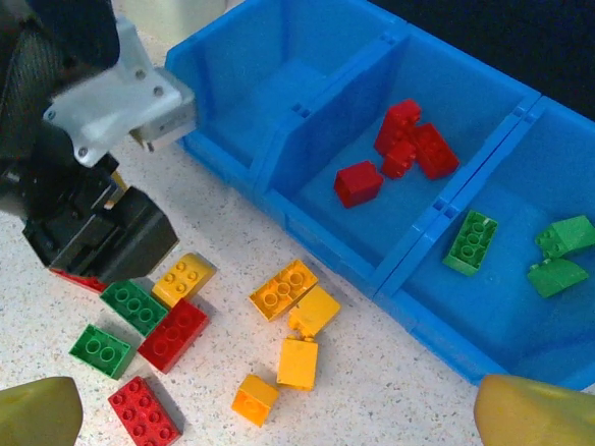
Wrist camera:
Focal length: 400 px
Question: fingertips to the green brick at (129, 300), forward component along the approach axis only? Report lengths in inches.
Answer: 9.8 inches

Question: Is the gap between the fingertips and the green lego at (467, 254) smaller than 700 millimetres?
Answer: yes

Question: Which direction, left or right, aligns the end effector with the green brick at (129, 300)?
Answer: left

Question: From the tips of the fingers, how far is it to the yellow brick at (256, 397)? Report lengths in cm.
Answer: 25.4 centimetres

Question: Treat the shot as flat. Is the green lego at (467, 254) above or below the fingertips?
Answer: above

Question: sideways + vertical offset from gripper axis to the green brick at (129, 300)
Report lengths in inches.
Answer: left by 5.4 inches; down by 5.5 inches

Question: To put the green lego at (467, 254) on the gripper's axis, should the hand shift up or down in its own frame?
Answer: down

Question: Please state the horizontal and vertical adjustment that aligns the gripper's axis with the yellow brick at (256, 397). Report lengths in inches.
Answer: left by 0.6 inches; down by 7.3 inches

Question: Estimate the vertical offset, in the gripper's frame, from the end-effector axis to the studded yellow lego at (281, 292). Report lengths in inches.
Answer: down by 5.5 inches

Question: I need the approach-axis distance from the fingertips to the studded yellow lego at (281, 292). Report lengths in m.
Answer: 0.266 metres

